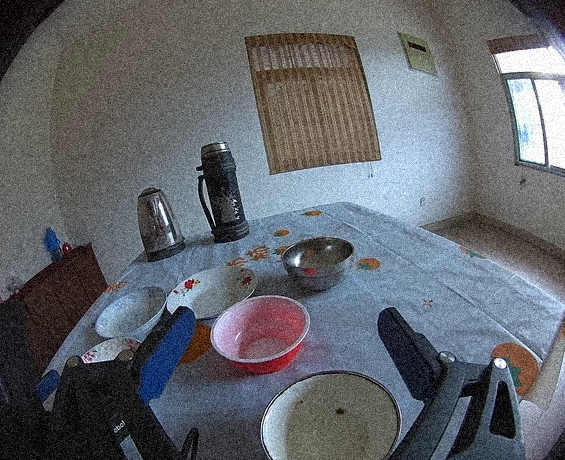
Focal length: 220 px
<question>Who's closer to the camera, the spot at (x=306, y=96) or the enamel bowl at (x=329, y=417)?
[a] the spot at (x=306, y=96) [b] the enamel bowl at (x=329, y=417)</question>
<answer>b</answer>
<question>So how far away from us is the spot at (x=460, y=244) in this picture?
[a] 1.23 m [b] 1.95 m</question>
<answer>b</answer>
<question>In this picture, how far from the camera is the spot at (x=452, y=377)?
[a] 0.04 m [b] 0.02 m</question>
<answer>a</answer>
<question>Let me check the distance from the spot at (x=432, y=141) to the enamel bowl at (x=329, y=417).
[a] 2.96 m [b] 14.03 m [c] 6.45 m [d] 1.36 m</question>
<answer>a</answer>
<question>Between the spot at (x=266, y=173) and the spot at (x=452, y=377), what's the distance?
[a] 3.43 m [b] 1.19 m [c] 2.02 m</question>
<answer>c</answer>
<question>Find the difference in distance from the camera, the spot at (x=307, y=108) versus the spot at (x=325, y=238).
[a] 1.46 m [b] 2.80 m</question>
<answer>a</answer>
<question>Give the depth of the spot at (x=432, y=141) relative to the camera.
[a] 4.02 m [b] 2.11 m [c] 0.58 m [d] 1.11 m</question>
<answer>b</answer>
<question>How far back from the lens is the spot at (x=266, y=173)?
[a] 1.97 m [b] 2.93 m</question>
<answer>a</answer>
